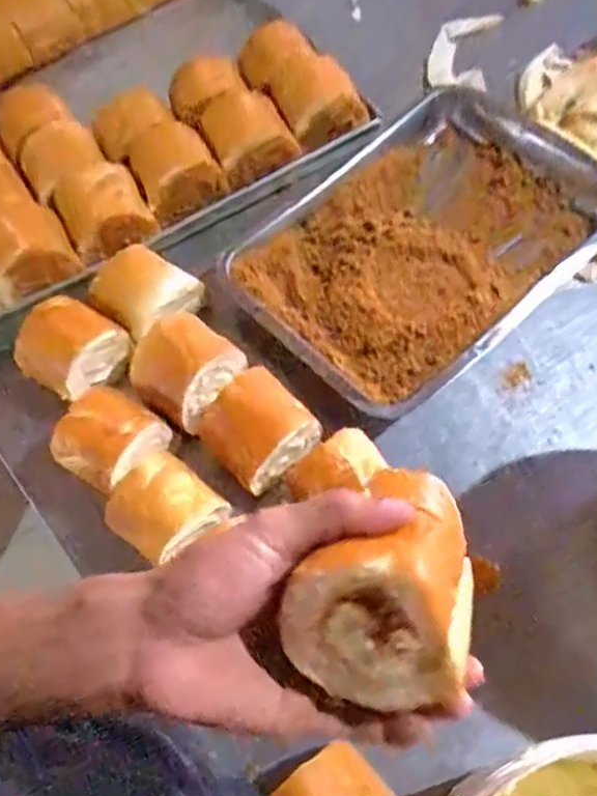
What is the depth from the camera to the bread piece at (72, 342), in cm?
62.1
